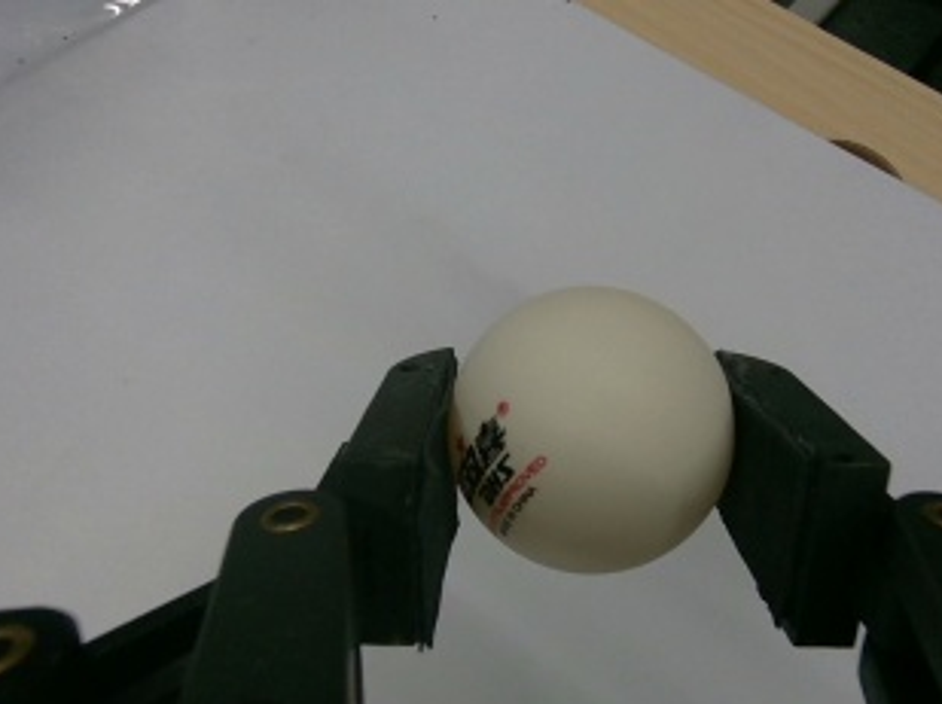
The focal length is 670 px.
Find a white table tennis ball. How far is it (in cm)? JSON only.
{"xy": [589, 422], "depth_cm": 7.7}
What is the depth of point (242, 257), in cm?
21.9
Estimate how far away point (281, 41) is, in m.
0.263
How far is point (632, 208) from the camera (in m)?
0.242
